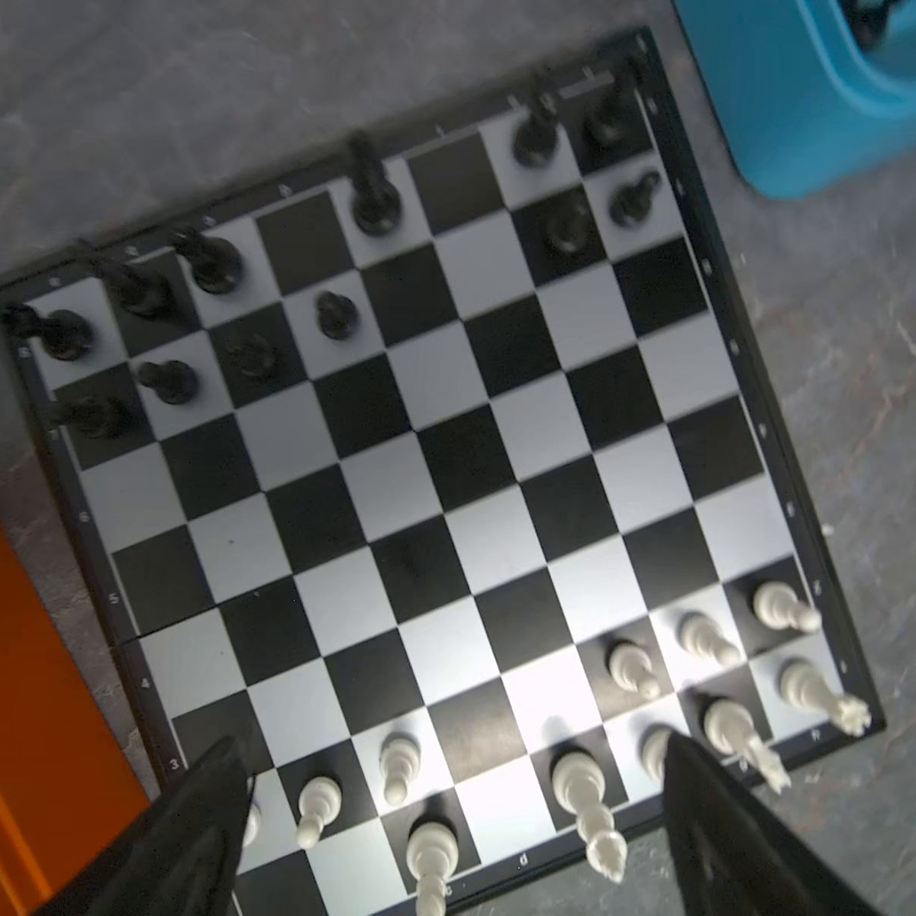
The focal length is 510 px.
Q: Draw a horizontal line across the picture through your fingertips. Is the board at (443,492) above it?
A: Yes.
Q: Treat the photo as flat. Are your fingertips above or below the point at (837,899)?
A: Above.
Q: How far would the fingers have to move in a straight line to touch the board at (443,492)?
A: Approximately 116 mm.
